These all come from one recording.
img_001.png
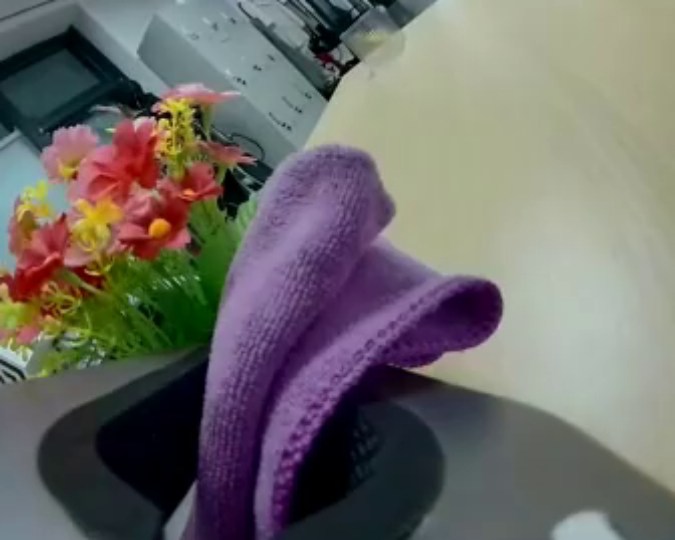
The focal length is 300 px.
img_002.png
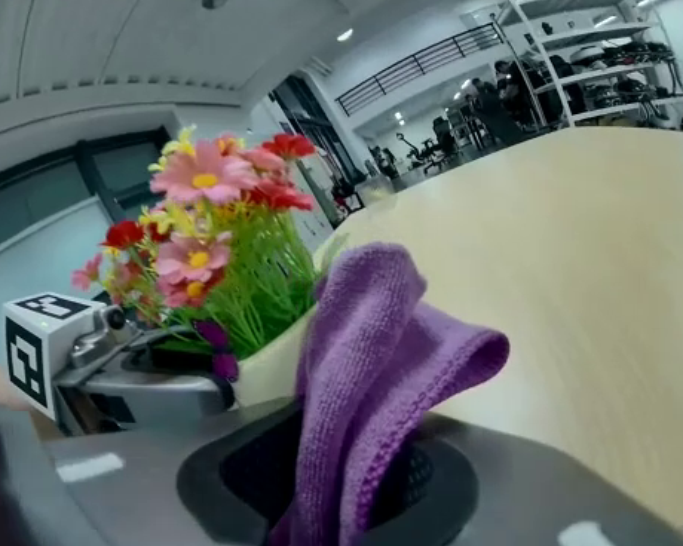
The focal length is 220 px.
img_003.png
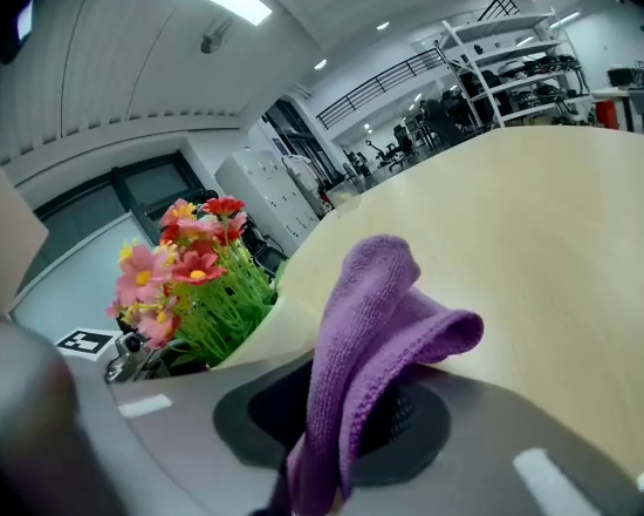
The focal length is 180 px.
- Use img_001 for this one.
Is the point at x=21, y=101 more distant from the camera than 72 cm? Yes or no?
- yes
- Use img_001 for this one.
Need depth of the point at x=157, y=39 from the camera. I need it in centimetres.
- 145.5 cm
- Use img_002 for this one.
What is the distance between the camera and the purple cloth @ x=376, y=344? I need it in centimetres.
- 7.4 cm
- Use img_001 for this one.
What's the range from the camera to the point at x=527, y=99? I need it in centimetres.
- 24.2 cm
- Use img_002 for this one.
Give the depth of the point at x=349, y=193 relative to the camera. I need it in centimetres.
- 403.3 cm
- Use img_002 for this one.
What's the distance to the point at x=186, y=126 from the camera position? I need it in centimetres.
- 190.7 cm
